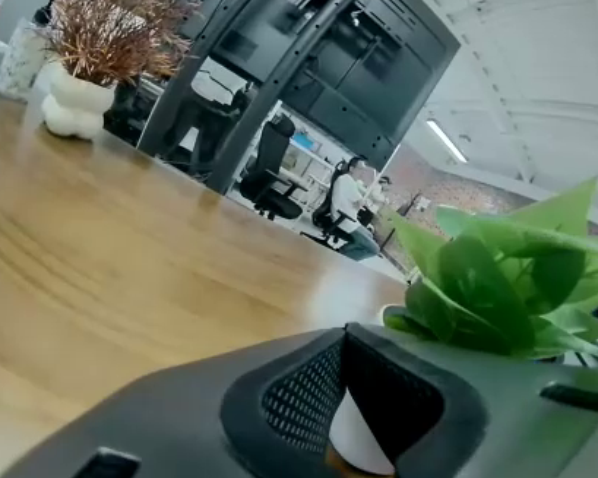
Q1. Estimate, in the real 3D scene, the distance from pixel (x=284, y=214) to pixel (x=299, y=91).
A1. Around 54.9 inches, point to point.

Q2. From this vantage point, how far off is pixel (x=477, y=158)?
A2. Roughly 129.2 inches.

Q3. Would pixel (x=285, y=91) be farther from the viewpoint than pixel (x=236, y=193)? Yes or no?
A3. no

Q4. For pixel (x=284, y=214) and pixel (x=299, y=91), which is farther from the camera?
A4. Pixel (x=284, y=214) is the farther one.

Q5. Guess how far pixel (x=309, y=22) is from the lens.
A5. Its depth is about 16.2 inches.

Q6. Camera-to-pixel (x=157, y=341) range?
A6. Depth: 4.9 inches.

